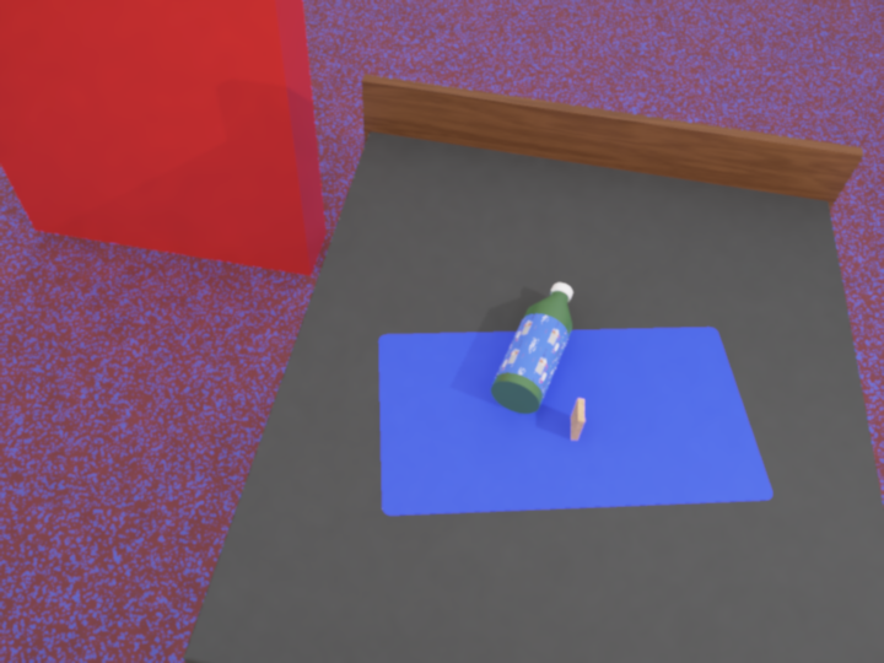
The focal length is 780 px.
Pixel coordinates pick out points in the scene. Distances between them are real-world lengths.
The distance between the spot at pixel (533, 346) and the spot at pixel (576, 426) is 11.8 cm.
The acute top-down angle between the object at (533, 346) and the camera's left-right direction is 67°.
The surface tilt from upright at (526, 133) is 0°.
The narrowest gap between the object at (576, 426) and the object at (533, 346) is 4.1 cm.
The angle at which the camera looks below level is 53°.
